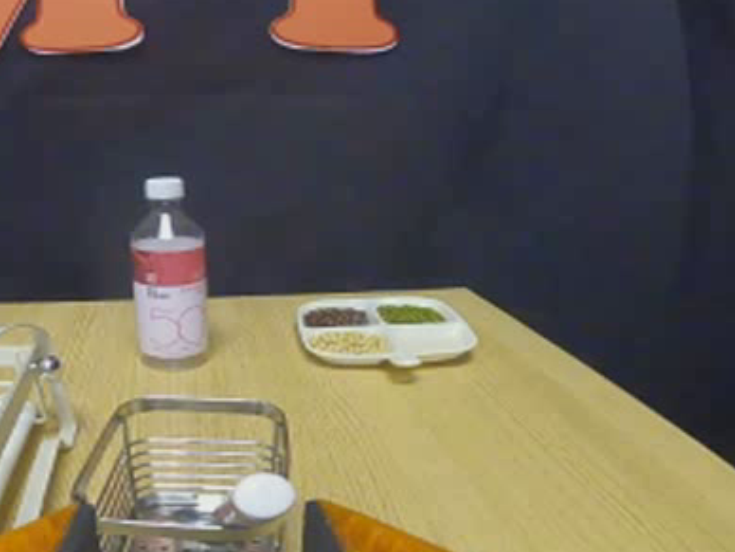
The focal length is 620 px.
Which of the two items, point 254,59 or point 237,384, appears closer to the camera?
point 237,384

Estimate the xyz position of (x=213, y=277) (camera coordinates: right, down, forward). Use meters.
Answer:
(-0.182, 0.002, 0.718)

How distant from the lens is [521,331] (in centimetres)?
63.3

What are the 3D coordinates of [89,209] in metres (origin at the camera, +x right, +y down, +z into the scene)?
(-0.312, -0.091, 0.653)

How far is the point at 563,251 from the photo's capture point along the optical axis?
83.7 cm

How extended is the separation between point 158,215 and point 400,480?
11.68 inches

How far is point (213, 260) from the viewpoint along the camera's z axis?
71.3 cm

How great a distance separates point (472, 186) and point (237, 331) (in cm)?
37.4

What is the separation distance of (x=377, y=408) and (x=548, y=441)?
13.4 cm

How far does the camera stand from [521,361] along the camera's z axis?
22.19 inches

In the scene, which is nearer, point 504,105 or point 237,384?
point 237,384

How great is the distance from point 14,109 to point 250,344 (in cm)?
41.1

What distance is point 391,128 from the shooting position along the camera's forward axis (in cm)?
73.0

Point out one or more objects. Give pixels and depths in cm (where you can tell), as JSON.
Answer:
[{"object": "wooden table", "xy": [582, 486], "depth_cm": 37.6}, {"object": "small wire basket", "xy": [186, 505]}, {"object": "red label", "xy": [169, 272], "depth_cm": 47.2}]

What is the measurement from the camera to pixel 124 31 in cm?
61.1

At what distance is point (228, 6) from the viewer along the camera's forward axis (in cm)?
63.7

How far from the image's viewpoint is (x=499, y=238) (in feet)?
2.65

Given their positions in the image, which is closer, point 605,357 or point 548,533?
point 548,533
